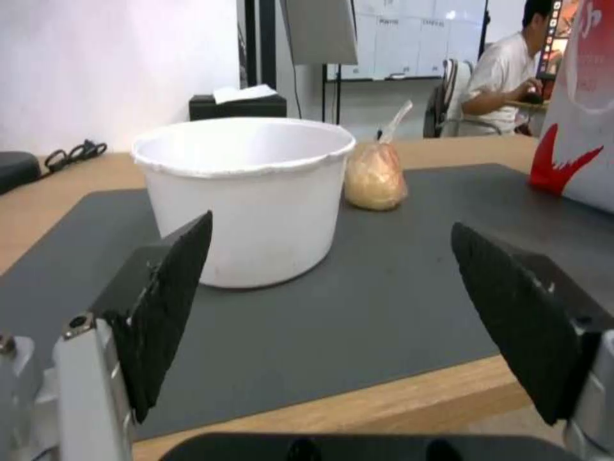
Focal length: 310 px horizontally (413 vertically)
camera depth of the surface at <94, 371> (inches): 2.6
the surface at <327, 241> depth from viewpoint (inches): 13.1
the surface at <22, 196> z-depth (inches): 19.3
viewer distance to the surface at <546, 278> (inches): 3.3
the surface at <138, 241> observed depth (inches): 14.7
